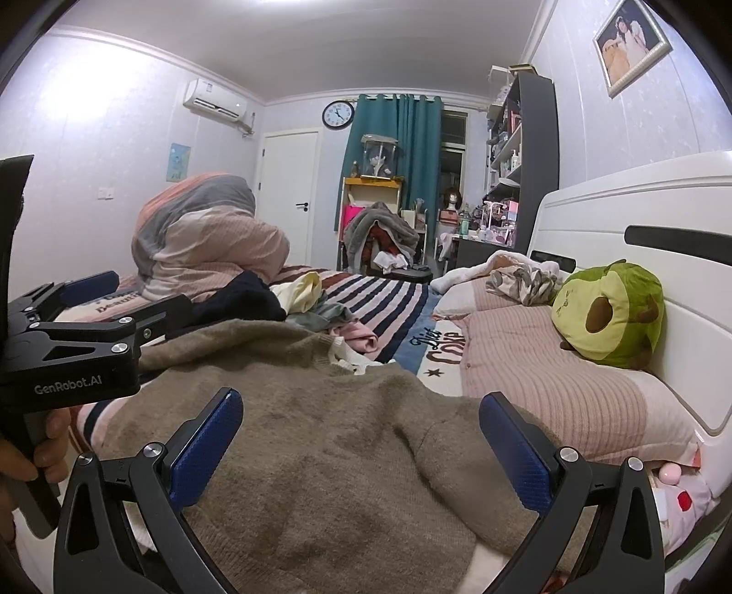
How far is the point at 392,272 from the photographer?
2090 mm

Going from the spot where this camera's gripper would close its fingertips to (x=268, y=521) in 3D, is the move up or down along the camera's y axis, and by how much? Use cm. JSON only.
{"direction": "down", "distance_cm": 14.8}

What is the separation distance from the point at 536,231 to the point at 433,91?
2.406m

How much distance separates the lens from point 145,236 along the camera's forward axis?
0.807m

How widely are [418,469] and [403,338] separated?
1.553 ft

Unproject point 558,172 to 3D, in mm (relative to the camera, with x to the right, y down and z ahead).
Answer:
(1167, -809, 1188)

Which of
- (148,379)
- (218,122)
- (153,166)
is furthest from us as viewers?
(218,122)

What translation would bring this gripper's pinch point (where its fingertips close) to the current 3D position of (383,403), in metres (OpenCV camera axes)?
(0.033, 0.094, 0.251)

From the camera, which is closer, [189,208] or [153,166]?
[189,208]

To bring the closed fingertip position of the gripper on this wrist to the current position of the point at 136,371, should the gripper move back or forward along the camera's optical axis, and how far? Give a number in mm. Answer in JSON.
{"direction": "back", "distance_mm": 44}

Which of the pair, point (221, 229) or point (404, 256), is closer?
point (221, 229)

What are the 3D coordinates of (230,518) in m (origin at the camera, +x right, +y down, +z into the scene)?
(-0.115, 0.185, 0.180)

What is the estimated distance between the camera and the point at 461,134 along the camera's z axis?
103.80 inches

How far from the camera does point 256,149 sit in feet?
10.585

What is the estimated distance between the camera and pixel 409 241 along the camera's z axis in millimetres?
2267

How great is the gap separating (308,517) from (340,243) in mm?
2960

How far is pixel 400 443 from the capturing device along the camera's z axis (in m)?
0.339

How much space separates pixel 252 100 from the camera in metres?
2.744

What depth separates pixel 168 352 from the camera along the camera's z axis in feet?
1.390

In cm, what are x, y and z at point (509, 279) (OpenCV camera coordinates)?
(49.8, -10.5, 83.3)

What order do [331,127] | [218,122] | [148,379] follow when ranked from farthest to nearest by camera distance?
[331,127] → [218,122] → [148,379]

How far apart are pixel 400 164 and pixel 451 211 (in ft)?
2.498

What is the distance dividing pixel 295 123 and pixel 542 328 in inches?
145.59

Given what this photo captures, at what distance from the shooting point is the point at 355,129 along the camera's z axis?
278.5 centimetres

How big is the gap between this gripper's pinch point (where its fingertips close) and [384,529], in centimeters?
17.1

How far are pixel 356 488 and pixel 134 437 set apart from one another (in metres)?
0.296

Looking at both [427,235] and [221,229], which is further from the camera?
[427,235]
